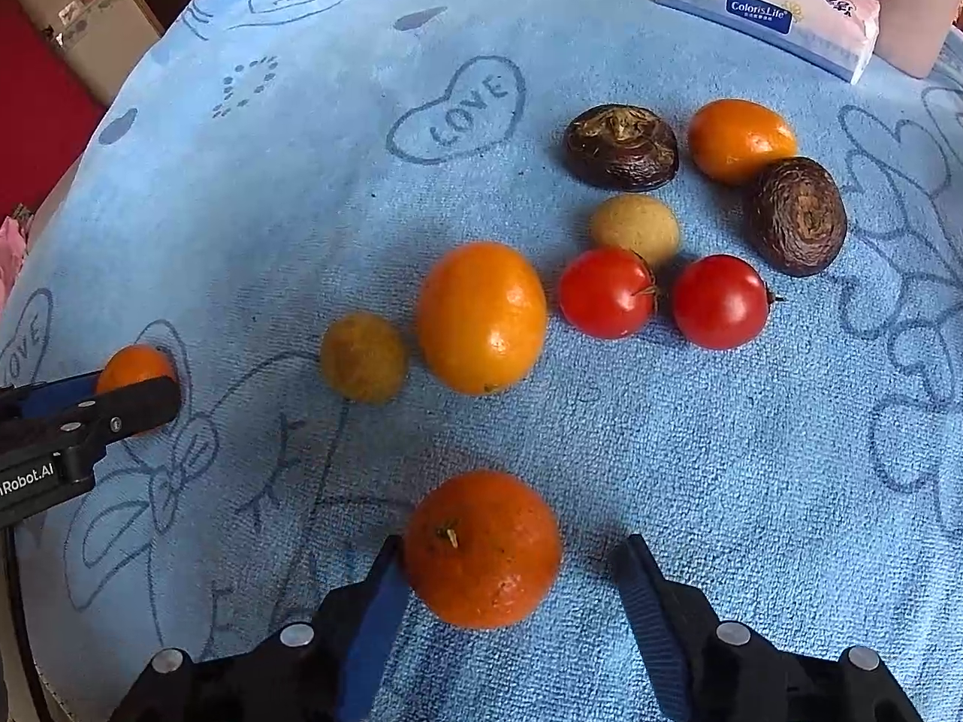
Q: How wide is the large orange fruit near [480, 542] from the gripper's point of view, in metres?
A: 0.037 metres
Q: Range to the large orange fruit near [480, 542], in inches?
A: 3.9 inches
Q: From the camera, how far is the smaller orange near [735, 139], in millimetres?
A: 119 millimetres
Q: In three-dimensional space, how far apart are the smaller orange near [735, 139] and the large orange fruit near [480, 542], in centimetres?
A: 14.9 centimetres
